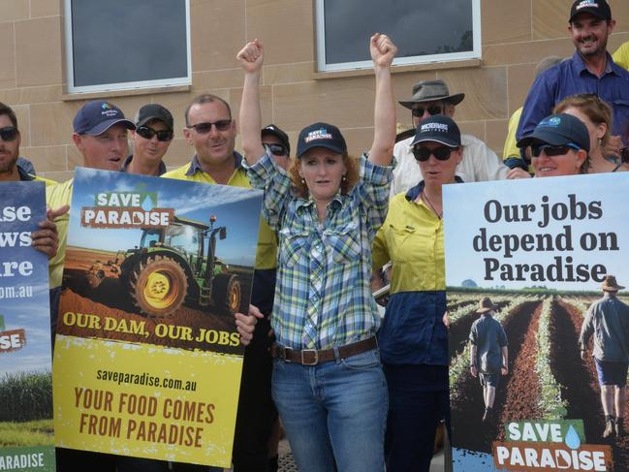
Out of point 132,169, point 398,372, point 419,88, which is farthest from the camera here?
point 419,88

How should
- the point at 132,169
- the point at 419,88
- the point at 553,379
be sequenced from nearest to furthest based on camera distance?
the point at 553,379
the point at 132,169
the point at 419,88

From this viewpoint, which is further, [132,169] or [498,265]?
[132,169]

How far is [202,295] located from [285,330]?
0.41 m

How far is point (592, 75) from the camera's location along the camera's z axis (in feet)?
17.0

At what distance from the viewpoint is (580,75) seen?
517 centimetres

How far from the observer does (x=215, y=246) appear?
406 centimetres

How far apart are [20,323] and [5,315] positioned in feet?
0.25

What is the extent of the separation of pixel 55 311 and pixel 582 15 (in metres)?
3.22

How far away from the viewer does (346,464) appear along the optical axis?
3850 millimetres

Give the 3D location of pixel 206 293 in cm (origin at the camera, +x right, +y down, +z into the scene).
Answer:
(-47, 25, 405)

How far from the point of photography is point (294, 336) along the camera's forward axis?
3.91 m

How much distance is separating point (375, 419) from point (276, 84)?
4.67 metres

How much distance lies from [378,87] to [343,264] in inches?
31.1

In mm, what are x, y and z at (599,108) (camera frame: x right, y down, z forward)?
(1319, -592, 4289)

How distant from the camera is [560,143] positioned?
378 centimetres

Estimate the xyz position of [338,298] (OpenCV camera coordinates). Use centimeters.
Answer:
(10, 26, 388)

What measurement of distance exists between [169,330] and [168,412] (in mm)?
349

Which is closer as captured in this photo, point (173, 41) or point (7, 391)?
point (7, 391)

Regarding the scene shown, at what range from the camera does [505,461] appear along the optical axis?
365cm

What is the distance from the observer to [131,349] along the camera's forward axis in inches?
159

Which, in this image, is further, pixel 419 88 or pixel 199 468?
pixel 419 88

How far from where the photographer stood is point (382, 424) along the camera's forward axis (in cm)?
391
